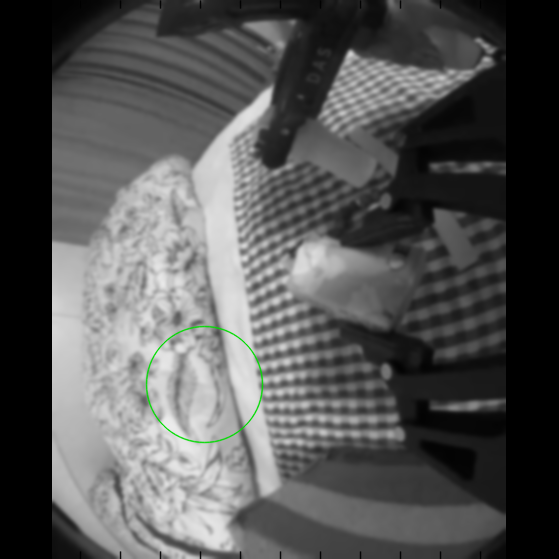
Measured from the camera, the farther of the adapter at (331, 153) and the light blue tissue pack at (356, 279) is the adapter.
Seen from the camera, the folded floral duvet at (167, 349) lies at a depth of 27.3 centimetres.
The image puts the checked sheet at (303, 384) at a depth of 22.7 centimetres.
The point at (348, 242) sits 10.9 centimetres from the camera.
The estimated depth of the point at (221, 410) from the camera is 26.9 centimetres.
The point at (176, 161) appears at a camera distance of 45.3 centimetres.
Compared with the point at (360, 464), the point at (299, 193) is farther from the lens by 11.5 centimetres.
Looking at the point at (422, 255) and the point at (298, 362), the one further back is the point at (298, 362).
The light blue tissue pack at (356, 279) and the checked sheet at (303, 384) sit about 16.8 centimetres from each other.
